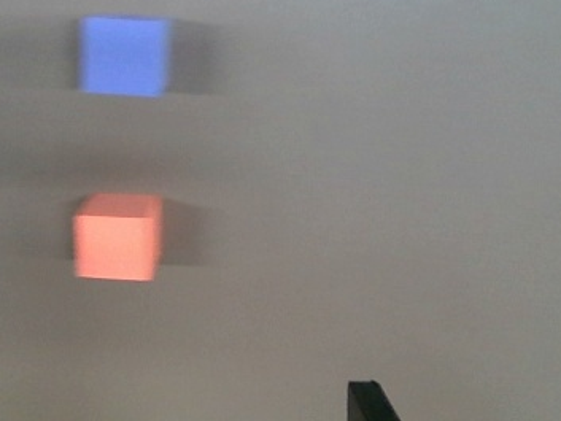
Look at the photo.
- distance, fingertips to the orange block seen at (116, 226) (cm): 38
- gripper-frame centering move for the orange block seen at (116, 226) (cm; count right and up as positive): [-6, -3]
